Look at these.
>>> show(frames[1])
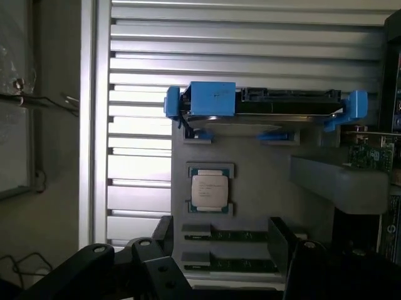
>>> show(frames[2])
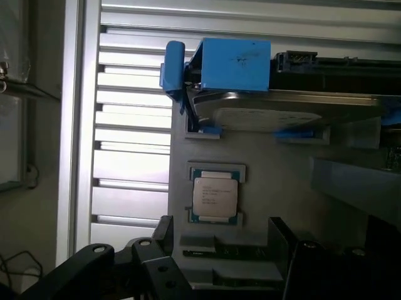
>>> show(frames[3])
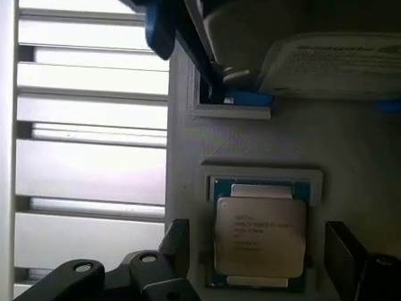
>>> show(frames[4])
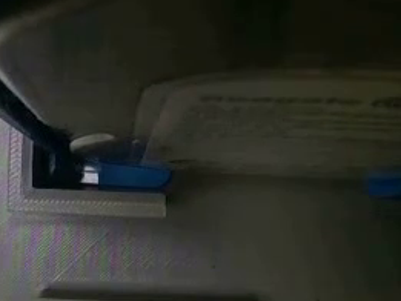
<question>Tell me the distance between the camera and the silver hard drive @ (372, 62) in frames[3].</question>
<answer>6.8 cm</answer>
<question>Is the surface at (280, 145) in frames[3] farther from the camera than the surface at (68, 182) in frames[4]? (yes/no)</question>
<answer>yes</answer>
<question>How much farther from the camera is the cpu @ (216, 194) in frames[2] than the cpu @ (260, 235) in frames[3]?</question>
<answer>7.2 cm</answer>
